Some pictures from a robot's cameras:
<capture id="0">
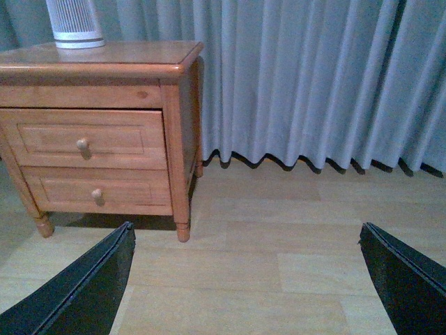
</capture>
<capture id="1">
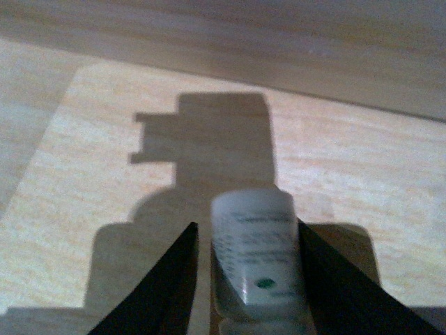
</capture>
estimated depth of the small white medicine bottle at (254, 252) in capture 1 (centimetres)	8.3
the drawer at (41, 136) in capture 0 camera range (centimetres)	63.5
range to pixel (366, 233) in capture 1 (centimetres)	11.6
